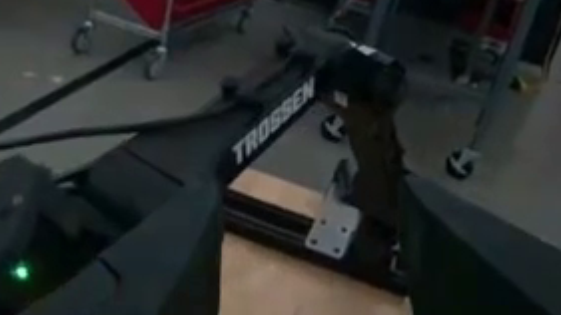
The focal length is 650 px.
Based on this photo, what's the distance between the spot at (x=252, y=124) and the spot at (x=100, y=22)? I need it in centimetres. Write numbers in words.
Three hundred fifty centimetres.

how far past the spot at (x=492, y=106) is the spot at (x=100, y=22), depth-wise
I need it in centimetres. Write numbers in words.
Fifty centimetres.

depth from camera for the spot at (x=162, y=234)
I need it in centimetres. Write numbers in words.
Eight centimetres.

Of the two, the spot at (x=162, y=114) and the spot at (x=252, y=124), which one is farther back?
The spot at (x=162, y=114).

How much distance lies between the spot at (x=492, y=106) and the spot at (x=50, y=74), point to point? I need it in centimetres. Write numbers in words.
Two hundred thirteen centimetres.

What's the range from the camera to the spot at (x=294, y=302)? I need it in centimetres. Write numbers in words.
Seventy-eight centimetres.

